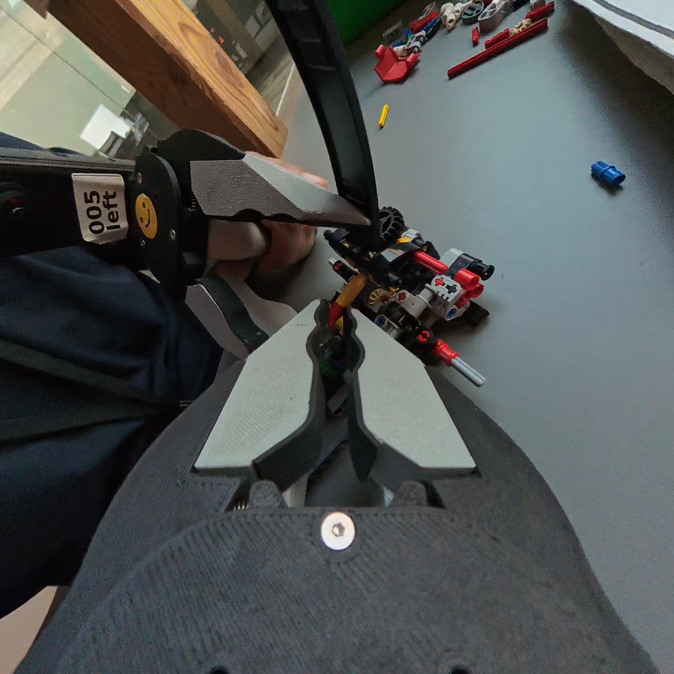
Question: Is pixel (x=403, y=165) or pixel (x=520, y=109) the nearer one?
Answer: pixel (x=520, y=109)

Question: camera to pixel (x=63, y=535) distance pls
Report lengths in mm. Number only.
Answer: 216

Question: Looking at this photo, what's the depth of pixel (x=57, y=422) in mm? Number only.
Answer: 230

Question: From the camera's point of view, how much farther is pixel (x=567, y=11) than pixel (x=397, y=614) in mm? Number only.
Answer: 143

